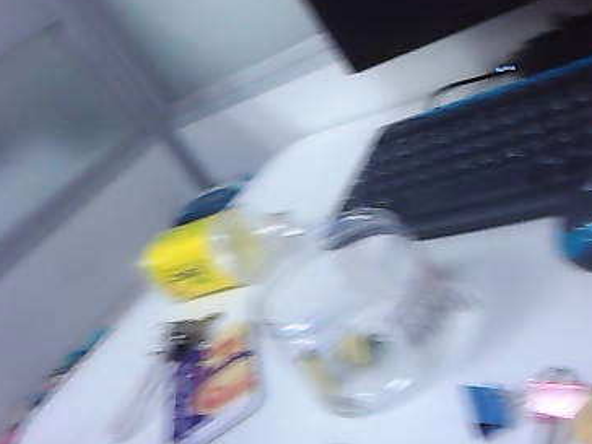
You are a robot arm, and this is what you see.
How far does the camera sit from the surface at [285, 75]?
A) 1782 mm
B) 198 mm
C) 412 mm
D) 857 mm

D

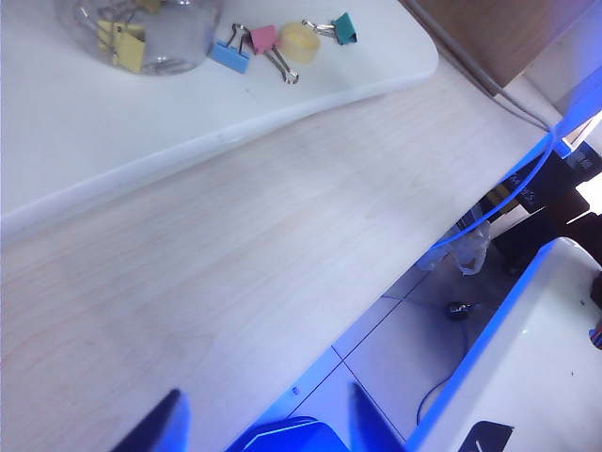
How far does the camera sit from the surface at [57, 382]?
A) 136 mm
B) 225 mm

B

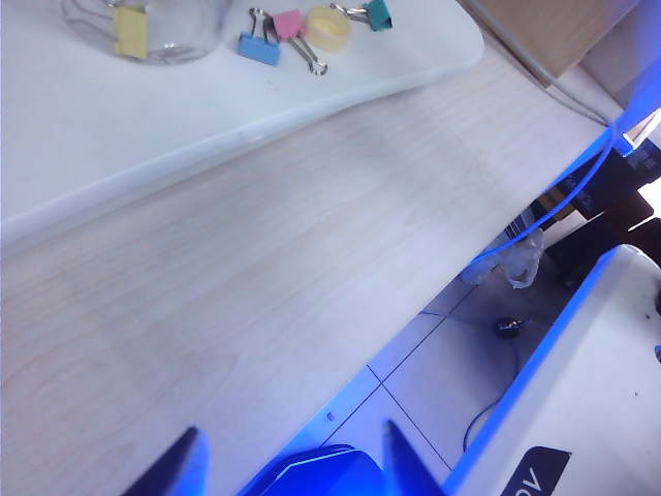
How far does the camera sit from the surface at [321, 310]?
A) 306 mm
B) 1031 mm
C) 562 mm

A

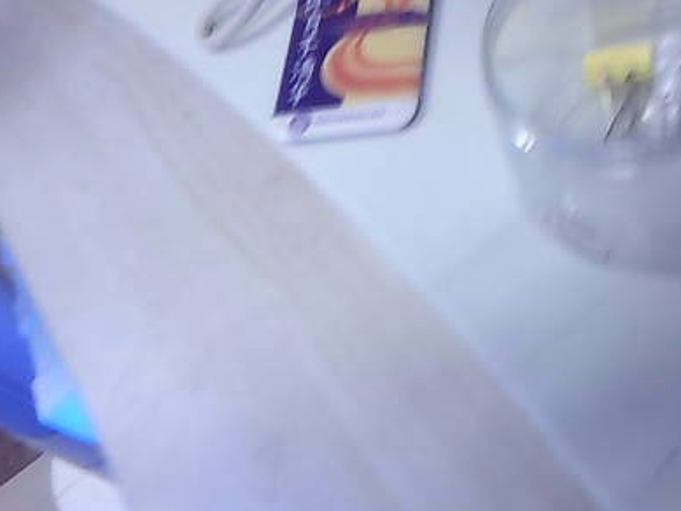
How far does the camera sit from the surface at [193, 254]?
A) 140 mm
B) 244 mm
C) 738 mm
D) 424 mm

D

